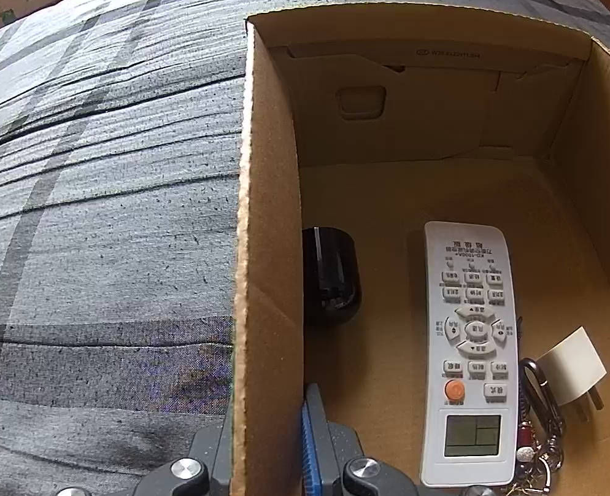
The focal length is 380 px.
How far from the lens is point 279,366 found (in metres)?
0.094

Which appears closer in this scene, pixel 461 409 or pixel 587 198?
pixel 461 409

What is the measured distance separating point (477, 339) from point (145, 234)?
208mm

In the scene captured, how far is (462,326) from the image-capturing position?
16.6cm

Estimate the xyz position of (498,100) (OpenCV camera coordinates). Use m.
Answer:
(0.128, -0.100, 0.214)

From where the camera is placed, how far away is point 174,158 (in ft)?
0.909

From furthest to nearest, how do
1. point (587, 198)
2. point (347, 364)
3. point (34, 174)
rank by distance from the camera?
1. point (34, 174)
2. point (587, 198)
3. point (347, 364)

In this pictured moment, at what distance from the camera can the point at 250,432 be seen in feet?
0.228

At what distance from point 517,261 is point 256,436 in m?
0.196

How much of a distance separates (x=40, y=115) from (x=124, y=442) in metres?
0.398

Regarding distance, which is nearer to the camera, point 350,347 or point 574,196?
point 350,347

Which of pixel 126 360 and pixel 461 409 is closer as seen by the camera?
pixel 461 409

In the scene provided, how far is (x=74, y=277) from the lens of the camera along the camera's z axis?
0.220m

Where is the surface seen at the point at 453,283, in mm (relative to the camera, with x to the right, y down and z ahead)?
(73, 16, 176)

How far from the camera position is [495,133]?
236 millimetres

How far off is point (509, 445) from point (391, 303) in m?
0.097

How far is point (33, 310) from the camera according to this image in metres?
0.206

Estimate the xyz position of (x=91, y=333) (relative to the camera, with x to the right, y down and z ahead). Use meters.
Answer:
(-0.127, 0.048, 0.196)

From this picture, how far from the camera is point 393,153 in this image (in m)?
0.249

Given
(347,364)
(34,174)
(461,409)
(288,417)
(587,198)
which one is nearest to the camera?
(288,417)

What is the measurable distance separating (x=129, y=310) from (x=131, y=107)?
232 millimetres

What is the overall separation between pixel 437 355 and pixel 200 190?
0.184 metres

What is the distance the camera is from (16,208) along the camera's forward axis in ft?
0.869
